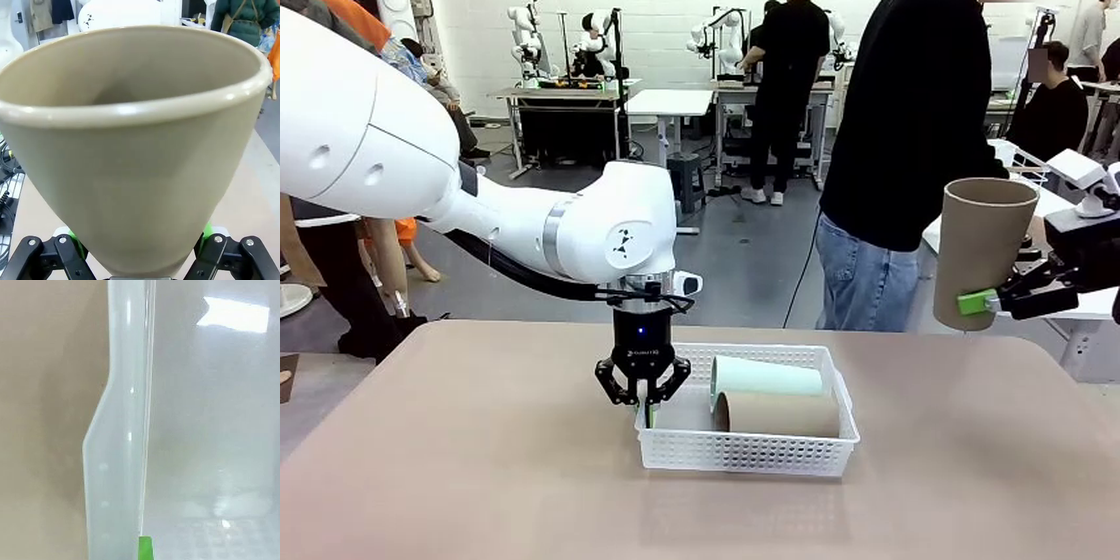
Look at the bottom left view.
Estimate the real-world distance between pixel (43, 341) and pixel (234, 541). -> 14.0cm
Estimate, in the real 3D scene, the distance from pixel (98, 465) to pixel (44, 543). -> 13.0cm
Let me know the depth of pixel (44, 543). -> 19.4cm
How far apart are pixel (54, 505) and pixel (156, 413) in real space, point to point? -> 6.9cm
